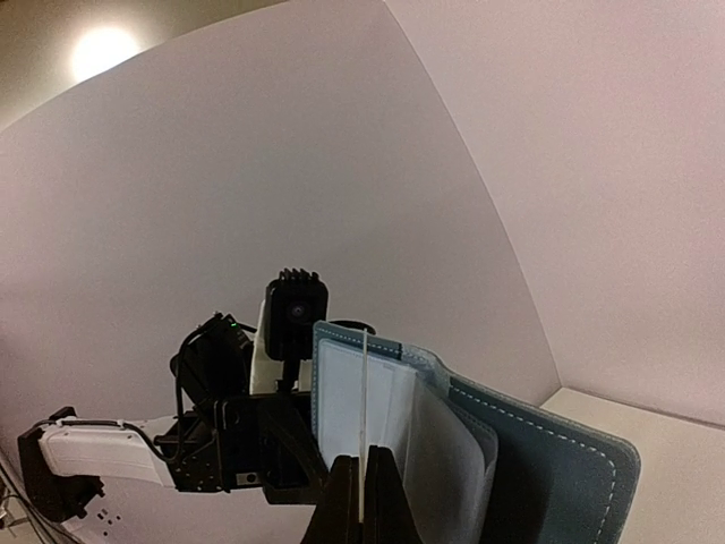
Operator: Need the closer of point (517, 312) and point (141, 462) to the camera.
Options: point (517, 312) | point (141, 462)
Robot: point (141, 462)
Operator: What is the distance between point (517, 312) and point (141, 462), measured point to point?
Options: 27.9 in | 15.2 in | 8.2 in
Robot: 27.9 in
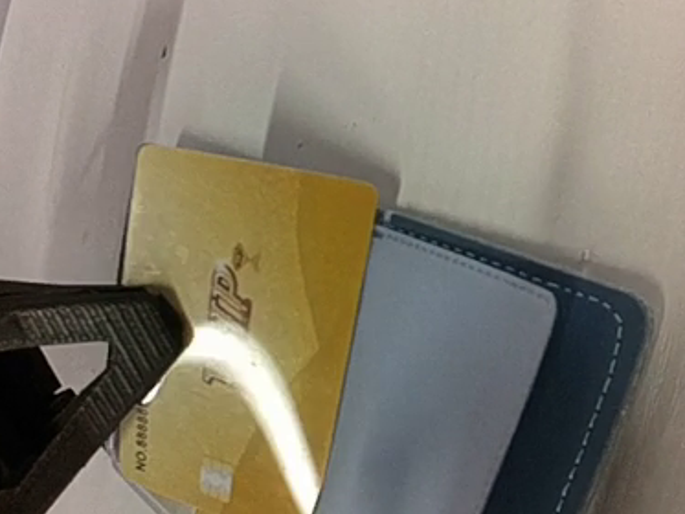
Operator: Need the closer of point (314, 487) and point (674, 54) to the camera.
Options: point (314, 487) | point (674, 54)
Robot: point (674, 54)
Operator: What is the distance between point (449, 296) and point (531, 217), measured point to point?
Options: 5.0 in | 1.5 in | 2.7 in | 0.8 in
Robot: 0.8 in
